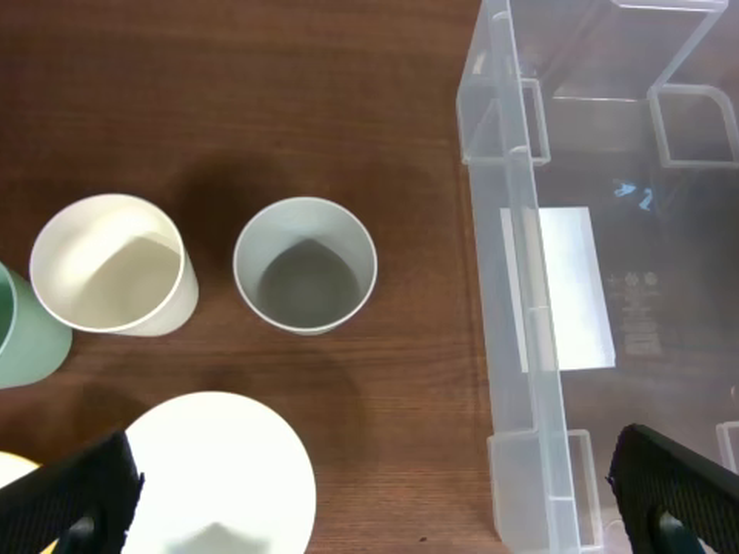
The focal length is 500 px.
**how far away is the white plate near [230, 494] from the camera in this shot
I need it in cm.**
31.0

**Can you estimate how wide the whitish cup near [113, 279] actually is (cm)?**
8.1

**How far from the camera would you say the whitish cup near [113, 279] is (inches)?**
12.8

